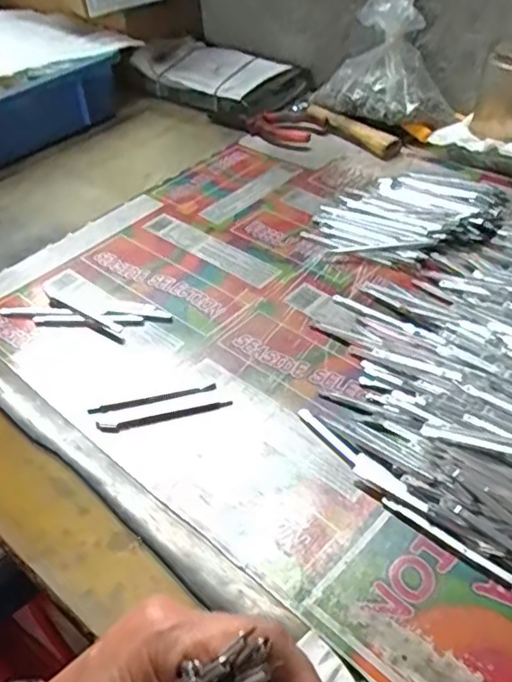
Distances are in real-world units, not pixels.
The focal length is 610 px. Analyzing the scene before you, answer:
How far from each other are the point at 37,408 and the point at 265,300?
0.641ft

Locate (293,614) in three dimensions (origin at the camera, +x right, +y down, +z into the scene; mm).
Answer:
(19, 140, 304)

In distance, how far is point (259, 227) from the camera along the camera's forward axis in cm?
57.3

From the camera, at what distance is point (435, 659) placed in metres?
0.288

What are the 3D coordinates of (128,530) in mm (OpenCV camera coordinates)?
(-74, 111, 346)

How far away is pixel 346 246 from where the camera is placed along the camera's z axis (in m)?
0.533

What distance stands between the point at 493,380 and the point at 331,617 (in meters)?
0.174

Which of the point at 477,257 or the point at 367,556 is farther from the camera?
the point at 477,257

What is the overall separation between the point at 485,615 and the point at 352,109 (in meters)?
0.548

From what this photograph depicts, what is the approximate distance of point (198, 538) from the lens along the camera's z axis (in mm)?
338

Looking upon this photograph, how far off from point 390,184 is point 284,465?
31.5 cm

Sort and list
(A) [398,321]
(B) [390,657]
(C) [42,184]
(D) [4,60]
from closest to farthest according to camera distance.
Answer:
(B) [390,657], (A) [398,321], (C) [42,184], (D) [4,60]

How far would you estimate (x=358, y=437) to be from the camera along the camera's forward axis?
382 mm

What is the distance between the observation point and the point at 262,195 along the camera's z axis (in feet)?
2.018

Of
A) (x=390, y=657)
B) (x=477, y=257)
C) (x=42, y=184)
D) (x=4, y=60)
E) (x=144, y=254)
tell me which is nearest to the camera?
(x=390, y=657)

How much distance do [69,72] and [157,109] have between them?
0.132 meters

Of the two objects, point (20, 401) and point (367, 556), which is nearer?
point (367, 556)

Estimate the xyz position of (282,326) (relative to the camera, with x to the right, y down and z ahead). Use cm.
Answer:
(2.1, -1.1, 47.2)

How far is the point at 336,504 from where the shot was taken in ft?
1.162

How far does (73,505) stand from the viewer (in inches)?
14.14

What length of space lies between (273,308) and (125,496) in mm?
198

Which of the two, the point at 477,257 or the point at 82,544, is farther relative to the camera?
the point at 477,257

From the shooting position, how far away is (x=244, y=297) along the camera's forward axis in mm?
498
